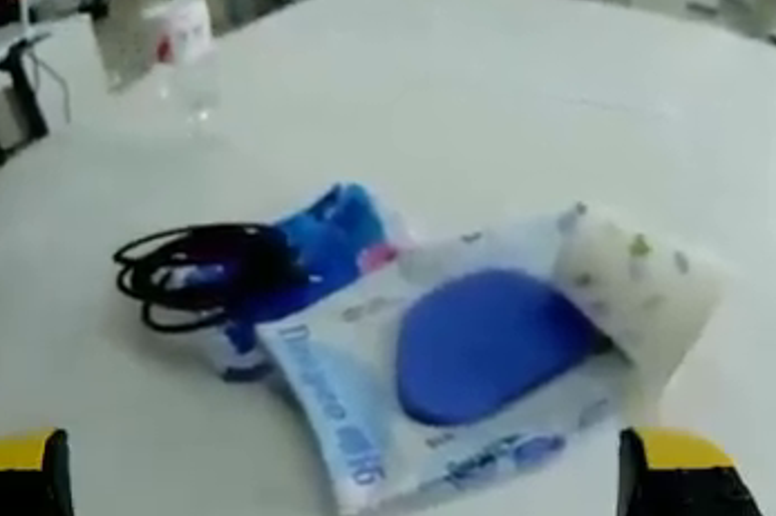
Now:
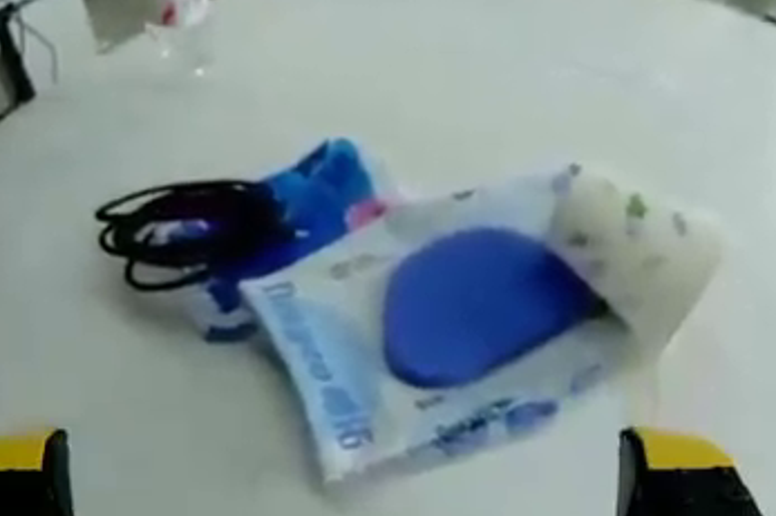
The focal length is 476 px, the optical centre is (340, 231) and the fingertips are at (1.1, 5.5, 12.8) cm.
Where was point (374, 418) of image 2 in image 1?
[386, 456]
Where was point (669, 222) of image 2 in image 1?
[671, 261]
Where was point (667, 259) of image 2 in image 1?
[668, 298]
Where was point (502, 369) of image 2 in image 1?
[510, 407]
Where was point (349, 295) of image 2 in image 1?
[362, 338]
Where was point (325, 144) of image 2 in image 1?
[337, 188]
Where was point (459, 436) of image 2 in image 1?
[469, 472]
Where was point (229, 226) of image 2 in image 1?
[243, 270]
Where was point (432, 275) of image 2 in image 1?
[443, 317]
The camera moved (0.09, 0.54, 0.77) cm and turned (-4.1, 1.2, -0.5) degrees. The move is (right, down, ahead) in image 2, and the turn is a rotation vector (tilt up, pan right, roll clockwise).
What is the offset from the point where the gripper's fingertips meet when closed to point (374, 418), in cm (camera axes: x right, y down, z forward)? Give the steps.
Match in image 1: (386, 456)
Lens distortion: too large to triangulate
Depth by eye ≈ 17.9 cm
Right of the camera ≈ 1.4 cm
Down from the camera ≈ 7.5 cm
Offset = (right, down, depth) − fingertips = (1.4, 7.5, 17.9) − (1.1, 5.5, 12.8) = (0.3, 2.0, 5.1) cm
Would closing now pinch that exact spot? no
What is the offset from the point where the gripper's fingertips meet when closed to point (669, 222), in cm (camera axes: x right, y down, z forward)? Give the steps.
Match in image 1: (671, 261)
Lens distortion: significant, but it mostly cancels in the depth
With the camera's turn undone = (671, 261) rotated by (4.1, -1.2, 0.5) degrees = (656, 230)
Parallax in x = 656 − 669 = -13 px
Pixels from centre = 656 − 340 = 316 px
Depth = (focal length × move right − pixels from centre × move ahead) ÷ parallax = (476 × 0.09 − 316 × 0.77) ÷ (-13) = (42.84 − 243.32) ÷ (-13) = -200.48 ÷ (-13) = 15.4 cm
Right of the camera ≈ 12.9 cm
Down from the camera ≈ -0.3 cm
Offset = (right, down, depth) − fingertips = (12.9, -0.3, 15.4) − (1.1, 5.5, 12.8) = (11.8, -5.8, 2.6) cm
Would closing now pinch that exact spot? no
